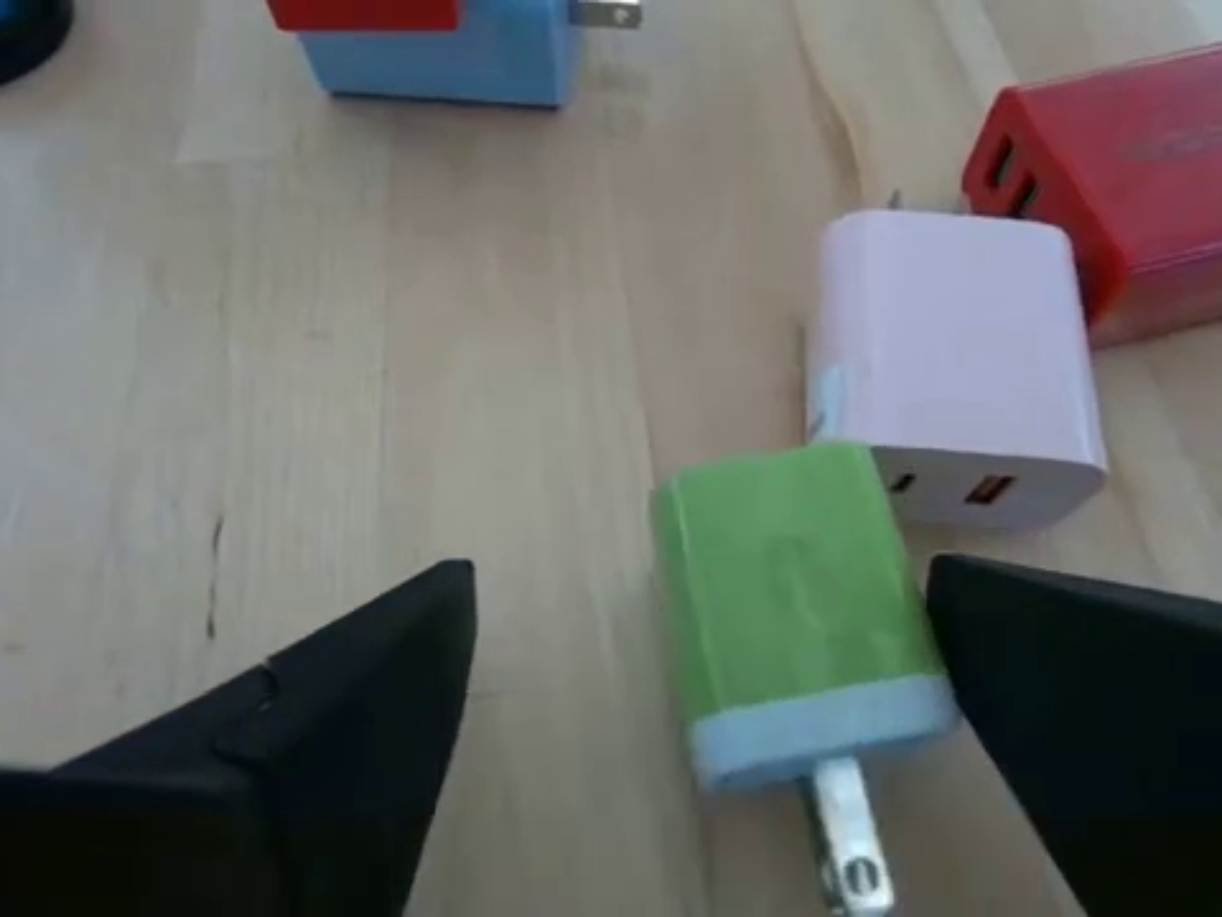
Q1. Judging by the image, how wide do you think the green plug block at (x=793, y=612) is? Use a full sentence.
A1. The span of the green plug block at (x=793, y=612) from edge to edge is 3.1 cm.

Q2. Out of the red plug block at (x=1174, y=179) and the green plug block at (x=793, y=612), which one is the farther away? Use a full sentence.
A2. Seen from the camera, of the red plug block at (x=1174, y=179) and the green plug block at (x=793, y=612) the further one is the red plug block.

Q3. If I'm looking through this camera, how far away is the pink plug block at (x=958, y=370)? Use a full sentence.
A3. The camera sees the pink plug block at (x=958, y=370) at a depth of 12.1 cm.

